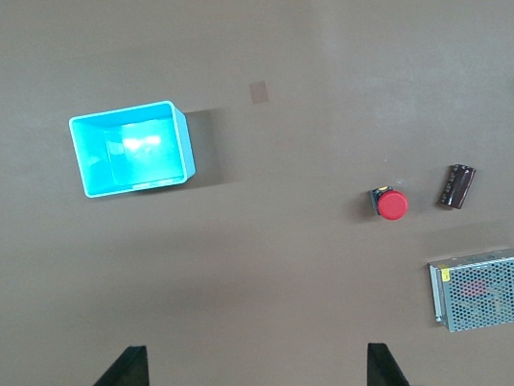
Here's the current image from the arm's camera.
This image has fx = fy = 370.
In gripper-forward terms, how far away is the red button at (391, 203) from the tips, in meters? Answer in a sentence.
Projected onto the approach axis, the distance from the fingertips to the red button at (391, 203) comes to 0.322 meters.
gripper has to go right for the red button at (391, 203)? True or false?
true
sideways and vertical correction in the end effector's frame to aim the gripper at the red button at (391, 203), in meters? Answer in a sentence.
To center the red button at (391, 203) on the tool axis, the gripper moves 0.150 meters to the right and 0.046 meters up.
